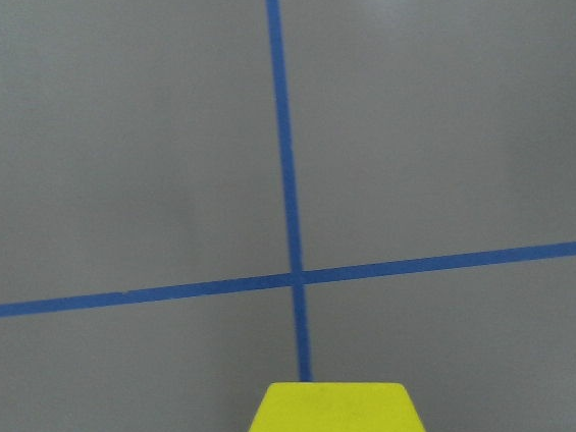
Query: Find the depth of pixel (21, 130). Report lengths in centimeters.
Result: Roughly 37.9 centimeters.
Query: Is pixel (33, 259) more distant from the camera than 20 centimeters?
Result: Yes.
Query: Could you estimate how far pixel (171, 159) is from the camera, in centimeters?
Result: Roughly 36.7 centimeters.
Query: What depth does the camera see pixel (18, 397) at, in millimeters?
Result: Roughly 370 millimeters.
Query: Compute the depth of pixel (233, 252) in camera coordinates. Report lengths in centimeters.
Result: Roughly 36.0 centimeters.
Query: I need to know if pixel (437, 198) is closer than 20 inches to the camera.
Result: Yes.
